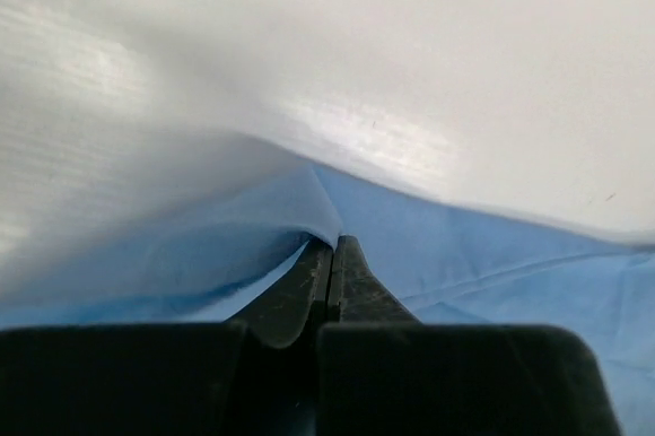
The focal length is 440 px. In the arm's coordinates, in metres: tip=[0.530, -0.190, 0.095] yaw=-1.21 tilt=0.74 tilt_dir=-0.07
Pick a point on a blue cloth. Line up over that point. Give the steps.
Blue cloth: at (530, 278)
Going straight down, the gripper lands at: (292, 200)
Offset right in the picture ≈ 0.147 m
Offset up in the picture ≈ -0.064 m
Picture right, in the arm's axes = (cos(yaw), sin(yaw)) = (cos(-1.21), sin(-1.21)) = (0.353, -0.936)
Picture up, in the arm's axes = (-sin(yaw), cos(yaw)) = (0.936, 0.353)
Move = offset right × picture right + offset up × picture up = 0.147 × (0.353, -0.936) + (-0.064) × (0.936, 0.353) = (-0.008, -0.160) m
New position = tip + move = (0.530, -0.190) + (-0.008, -0.160) = (0.522, -0.350) m
Distance to move = √((-0.008)² + (-0.160)²) = 0.160 m
Lined up already (within 0.02 m)? 0.160 ≥ 0.02, so no
